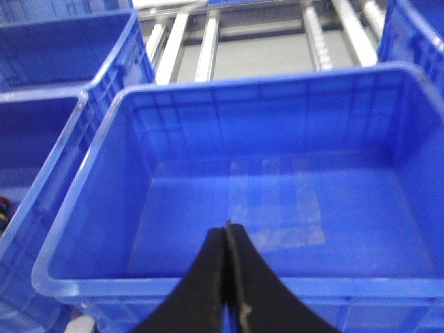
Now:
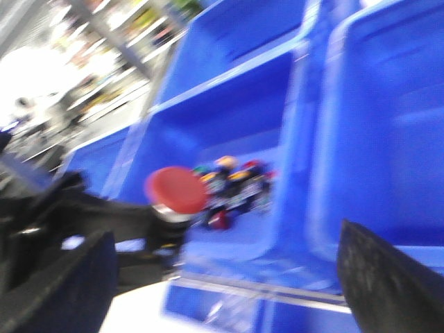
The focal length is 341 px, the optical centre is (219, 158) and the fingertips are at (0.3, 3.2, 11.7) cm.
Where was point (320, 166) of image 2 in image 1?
[64, 207]
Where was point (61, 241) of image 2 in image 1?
out of view
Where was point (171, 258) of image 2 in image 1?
out of view
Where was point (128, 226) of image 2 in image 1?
out of view
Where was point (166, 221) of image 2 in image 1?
out of view
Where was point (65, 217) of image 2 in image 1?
out of view
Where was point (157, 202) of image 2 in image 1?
out of view
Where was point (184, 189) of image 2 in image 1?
out of view
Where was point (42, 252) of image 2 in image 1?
out of view
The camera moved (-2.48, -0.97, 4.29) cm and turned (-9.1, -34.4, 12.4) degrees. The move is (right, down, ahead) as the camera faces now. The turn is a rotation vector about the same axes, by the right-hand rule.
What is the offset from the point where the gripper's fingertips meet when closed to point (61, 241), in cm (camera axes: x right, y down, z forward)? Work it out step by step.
In image 1: out of view, so can't triangulate
Depth by eye ≈ 23.7 cm
Right of the camera = (x - centre x) * depth / focal length = (61 - 219) * 23.7 / 341 = -11.0 cm
Down from the camera = (y - centre y) * depth / focal length = (241 - 158) * 23.7 / 341 = 5.8 cm
From the fingertips = (right, down, depth) - fingertips = (-11.0, 5.8, 23.7) - (0.3, 3.2, 11.7) = (-11.3, 2.6, 12.0) cm
Between the fingers? no
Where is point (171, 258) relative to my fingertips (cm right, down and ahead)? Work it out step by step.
In image 1: out of view, so can't triangulate
Depth by eye ≈ 22.0 cm
Right of the camera = (x - centre x) * depth / focal length = (171 - 219) * 22.0 / 341 = -3.1 cm
Down from the camera = (y - centre y) * depth / focal length = (258 - 158) * 22.0 / 341 = 6.5 cm
From the fingertips = (right, down, depth) - fingertips = (-3.1, 6.5, 22.0) - (0.3, 3.2, 11.7) = (-3.4, 3.3, 10.3) cm
Between the fingers? no
